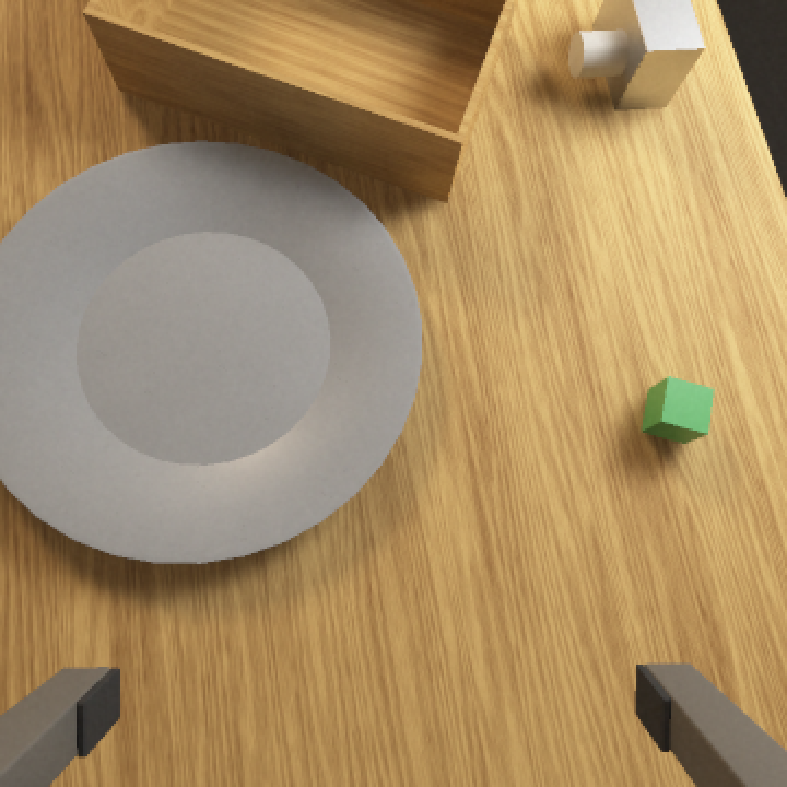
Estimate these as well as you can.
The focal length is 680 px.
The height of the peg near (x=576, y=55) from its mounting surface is 0.028 meters.
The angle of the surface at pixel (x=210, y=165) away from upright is 76°.
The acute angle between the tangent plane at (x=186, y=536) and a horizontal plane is 15°.
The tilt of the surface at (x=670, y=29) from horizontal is 0°.
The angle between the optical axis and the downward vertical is 16°.
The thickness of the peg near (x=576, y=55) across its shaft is 0.025 meters.
